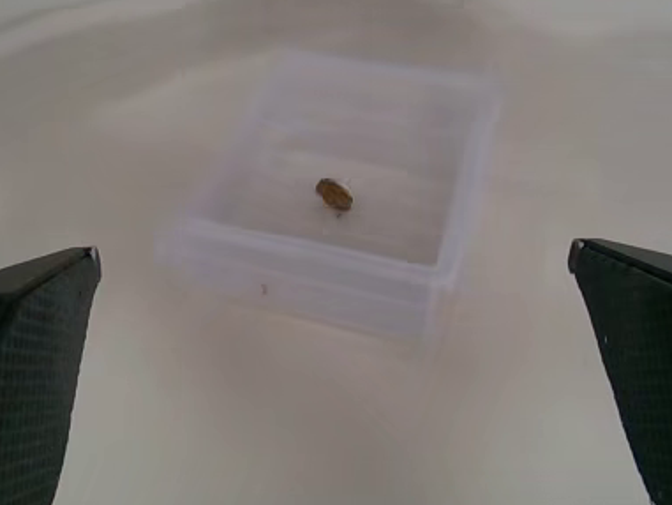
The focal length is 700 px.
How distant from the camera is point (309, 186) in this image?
0.945 ft

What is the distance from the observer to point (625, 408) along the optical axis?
0.308 ft

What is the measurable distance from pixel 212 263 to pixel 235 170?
0.052m

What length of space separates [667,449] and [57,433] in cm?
7.1

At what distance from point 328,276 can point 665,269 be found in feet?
0.550

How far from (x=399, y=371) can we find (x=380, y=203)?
75 mm

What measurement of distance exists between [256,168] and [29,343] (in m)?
0.226

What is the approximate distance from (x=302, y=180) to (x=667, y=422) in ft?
0.717

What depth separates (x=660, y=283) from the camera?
0.274ft

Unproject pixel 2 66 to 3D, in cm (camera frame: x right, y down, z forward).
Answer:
(-18.1, -10.1, 36.0)

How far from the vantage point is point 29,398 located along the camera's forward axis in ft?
0.242

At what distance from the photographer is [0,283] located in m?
0.078

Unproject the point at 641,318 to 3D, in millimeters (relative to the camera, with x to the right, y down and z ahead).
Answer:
(37, 8, 89)

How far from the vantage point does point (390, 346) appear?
0.240 metres

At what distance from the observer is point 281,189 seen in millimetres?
287

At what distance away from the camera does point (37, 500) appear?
0.252ft

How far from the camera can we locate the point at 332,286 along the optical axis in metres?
0.247

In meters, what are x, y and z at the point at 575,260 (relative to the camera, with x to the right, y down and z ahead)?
(0.035, 0.001, 0.106)
